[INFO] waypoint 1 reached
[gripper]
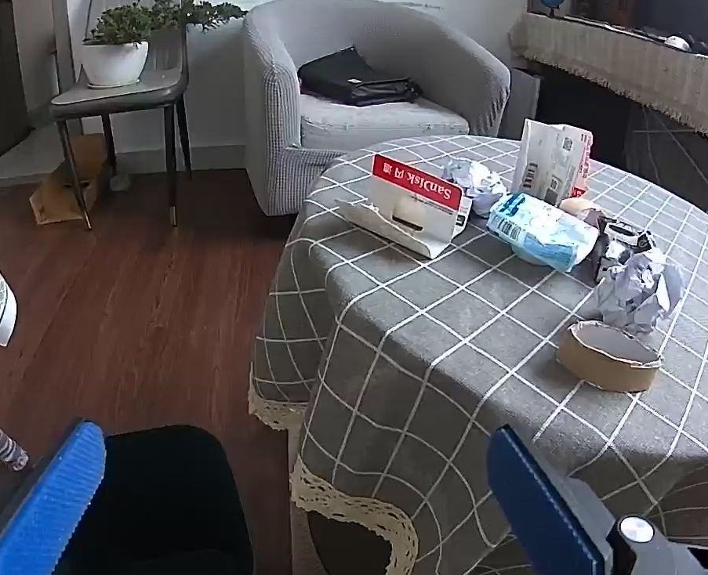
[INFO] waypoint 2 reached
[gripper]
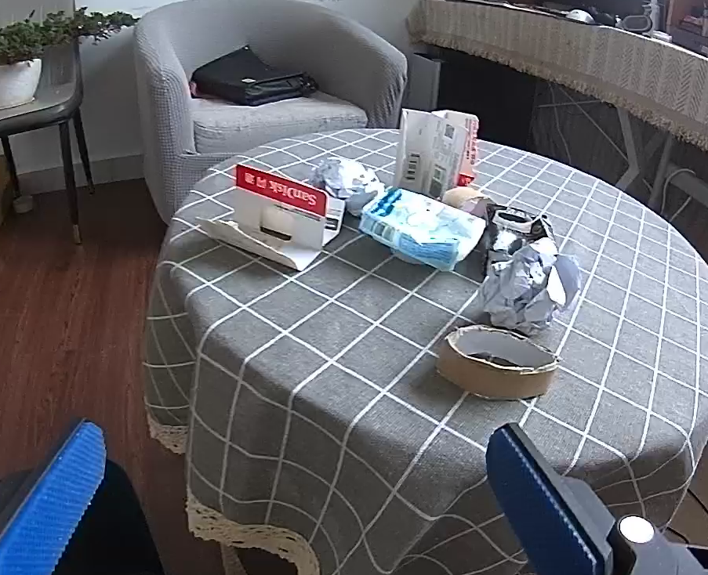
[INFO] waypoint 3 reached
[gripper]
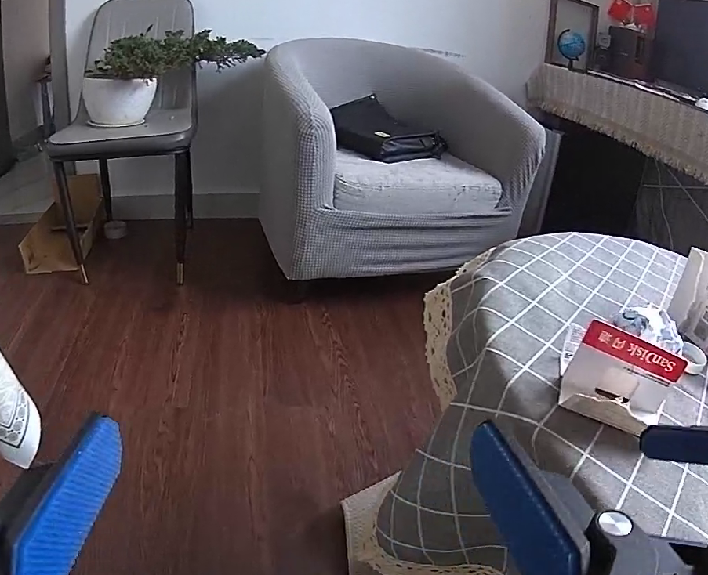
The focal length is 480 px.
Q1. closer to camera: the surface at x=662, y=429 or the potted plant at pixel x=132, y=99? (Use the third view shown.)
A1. surface at x=662, y=429

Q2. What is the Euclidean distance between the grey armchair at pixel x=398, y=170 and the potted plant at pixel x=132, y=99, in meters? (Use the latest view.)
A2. 0.75

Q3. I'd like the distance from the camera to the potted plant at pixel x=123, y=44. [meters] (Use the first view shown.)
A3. 1.15

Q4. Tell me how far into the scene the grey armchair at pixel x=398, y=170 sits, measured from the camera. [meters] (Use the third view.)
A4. 1.20

